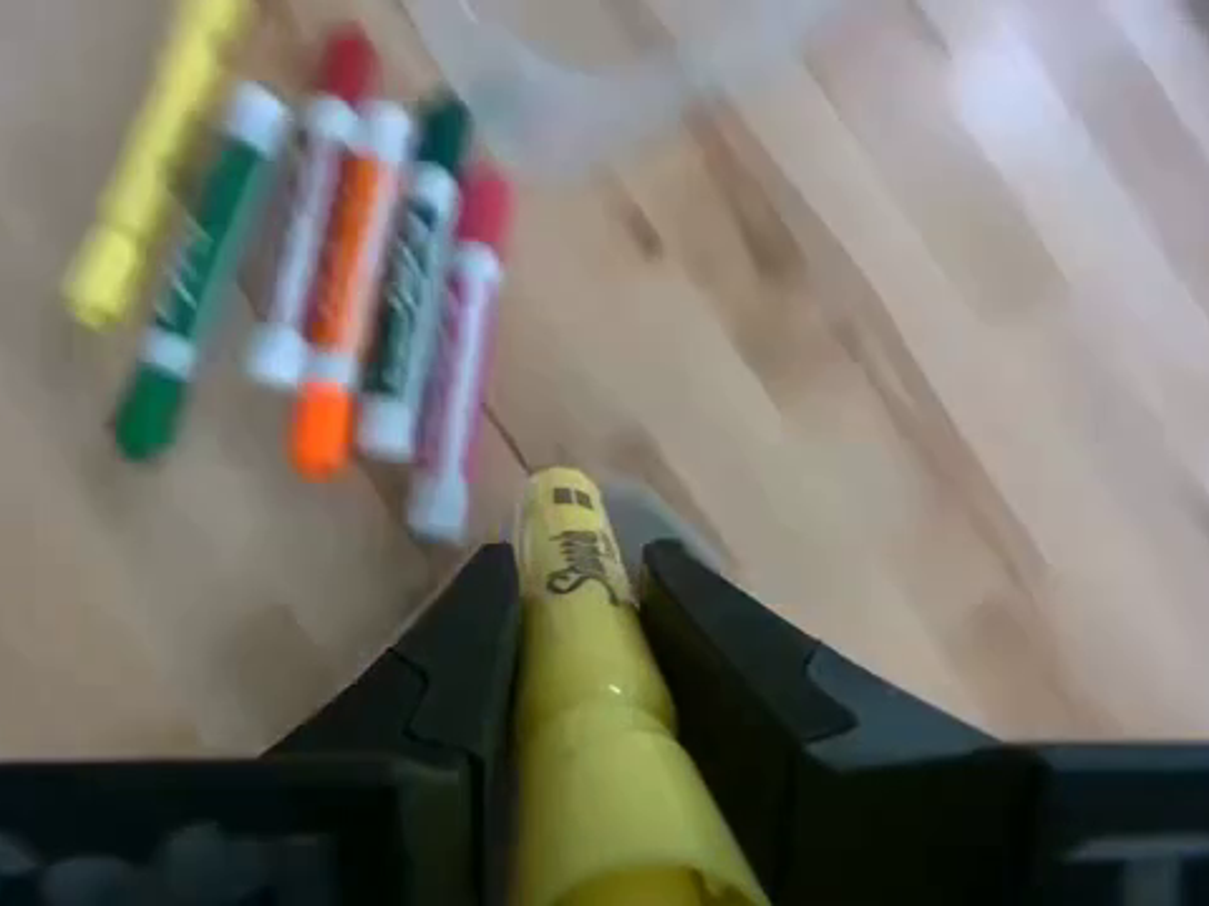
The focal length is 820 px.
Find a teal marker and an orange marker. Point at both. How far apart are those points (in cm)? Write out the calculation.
Teal marker: pixel (220, 225), depth ≈ 25.3 cm
Orange marker: pixel (371, 179), depth ≈ 26.0 cm
Difference in the image plane ≈ 4.8 cm
Depth difference = 26.0 − 25.3 = 0.7 cm
Distance = √(difference in the image plane² + depth difference²) = √(4.8² + 0.7²) = 4.9 cm
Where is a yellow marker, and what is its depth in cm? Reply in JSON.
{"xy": [628, 841], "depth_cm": 5.8}
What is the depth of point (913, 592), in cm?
29.4
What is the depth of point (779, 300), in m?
0.30
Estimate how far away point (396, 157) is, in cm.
26.3
